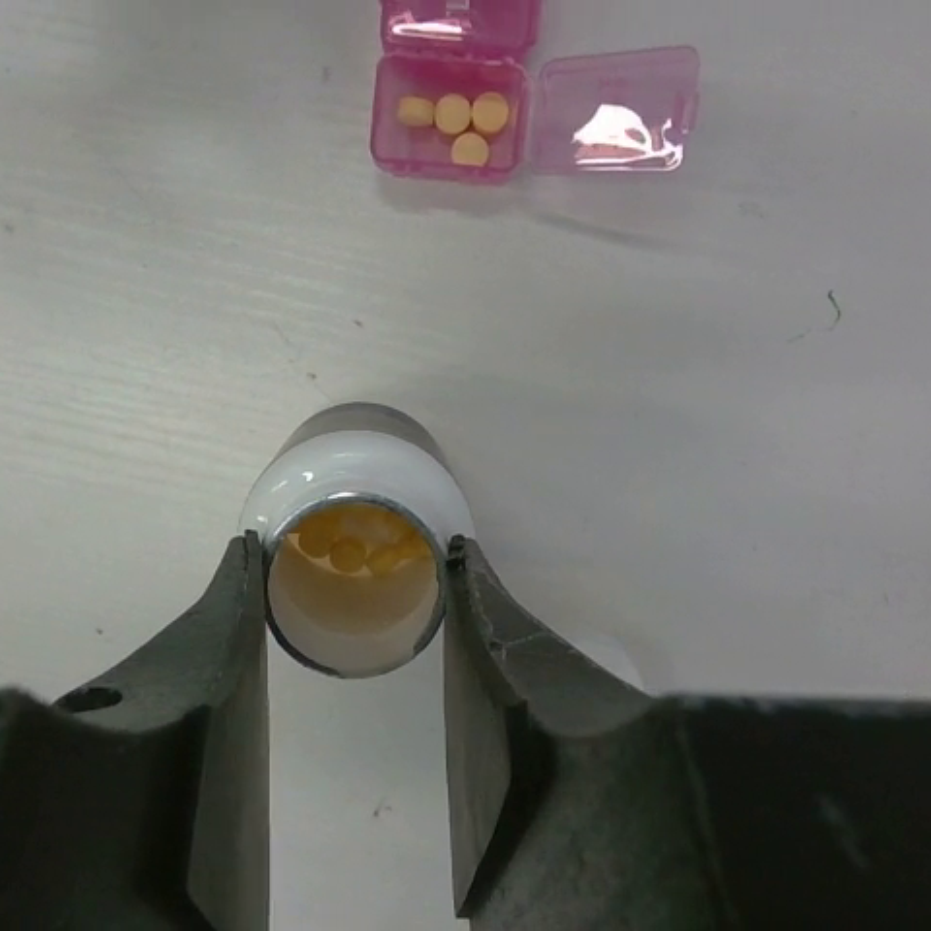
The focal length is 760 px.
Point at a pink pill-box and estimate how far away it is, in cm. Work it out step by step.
Pixel: (594, 111)
Edges: (375, 92), (697, 92)
Size in pixels = 697 - 375 = 322 px
True size ≈ 8.0 cm
Distance from the camera = focal length · true size / size in pixels = 760 · 8.0 / 322 = 18.9 cm
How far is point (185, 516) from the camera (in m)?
0.23
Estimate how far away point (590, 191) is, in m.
0.21
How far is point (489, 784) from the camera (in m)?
0.07
